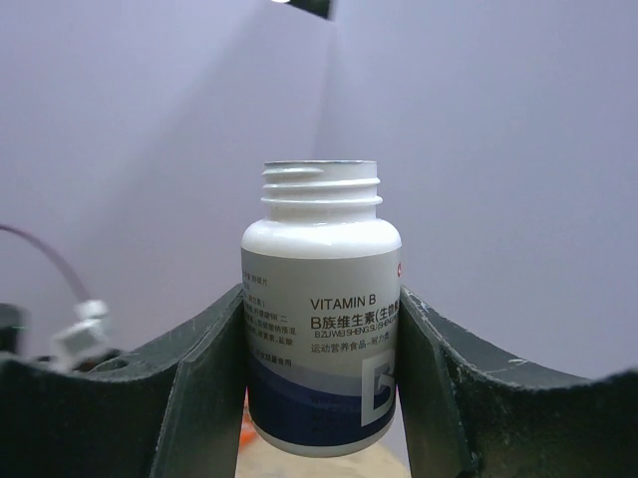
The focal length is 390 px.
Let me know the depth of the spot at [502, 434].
6.1 centimeters.
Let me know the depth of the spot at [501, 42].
60.2 centimeters.
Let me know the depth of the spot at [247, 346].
12.1 centimeters.
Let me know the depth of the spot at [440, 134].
69.9 centimeters.
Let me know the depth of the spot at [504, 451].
6.2 centimeters.
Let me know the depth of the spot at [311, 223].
10.6 centimeters.
